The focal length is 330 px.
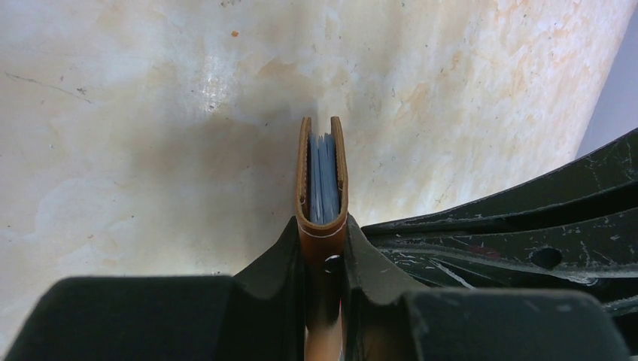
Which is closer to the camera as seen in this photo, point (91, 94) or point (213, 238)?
point (91, 94)

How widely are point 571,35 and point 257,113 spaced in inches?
16.61

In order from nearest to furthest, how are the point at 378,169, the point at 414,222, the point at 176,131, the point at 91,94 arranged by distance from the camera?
the point at 91,94
the point at 176,131
the point at 414,222
the point at 378,169

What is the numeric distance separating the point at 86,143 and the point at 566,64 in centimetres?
50.2

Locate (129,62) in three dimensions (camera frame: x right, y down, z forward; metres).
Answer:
(-0.067, -0.041, 0.110)

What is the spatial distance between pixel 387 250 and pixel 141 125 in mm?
114

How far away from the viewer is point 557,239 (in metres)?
0.116

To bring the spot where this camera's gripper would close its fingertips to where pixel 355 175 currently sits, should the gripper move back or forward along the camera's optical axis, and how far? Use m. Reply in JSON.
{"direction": "forward", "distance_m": 0.058}

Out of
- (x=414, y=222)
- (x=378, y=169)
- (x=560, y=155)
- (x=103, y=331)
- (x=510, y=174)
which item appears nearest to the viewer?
(x=103, y=331)

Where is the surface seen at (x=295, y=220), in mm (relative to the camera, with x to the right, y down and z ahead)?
(-12, 17, 135)

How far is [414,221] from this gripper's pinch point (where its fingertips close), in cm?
4.2

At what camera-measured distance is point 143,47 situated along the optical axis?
4.39 inches

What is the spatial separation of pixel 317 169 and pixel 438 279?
78 mm

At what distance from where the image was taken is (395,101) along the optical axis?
0.686ft

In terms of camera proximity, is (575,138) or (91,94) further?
(575,138)

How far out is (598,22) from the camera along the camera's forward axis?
0.431 metres

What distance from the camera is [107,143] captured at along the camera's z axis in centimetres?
11.4

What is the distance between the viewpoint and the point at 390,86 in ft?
0.661

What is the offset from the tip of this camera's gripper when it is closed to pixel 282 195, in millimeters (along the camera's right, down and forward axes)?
(-22, -11, 25)

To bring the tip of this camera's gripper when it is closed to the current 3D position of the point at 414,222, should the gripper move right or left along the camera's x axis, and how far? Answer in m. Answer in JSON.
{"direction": "right", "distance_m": 0.042}

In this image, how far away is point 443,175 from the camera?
0.938 feet

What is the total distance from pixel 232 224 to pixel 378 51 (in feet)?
0.409

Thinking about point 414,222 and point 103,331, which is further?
point 414,222

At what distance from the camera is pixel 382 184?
23.0cm

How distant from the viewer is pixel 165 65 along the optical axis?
0.118 meters

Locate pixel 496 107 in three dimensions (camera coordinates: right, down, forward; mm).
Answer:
(166, -71, 311)
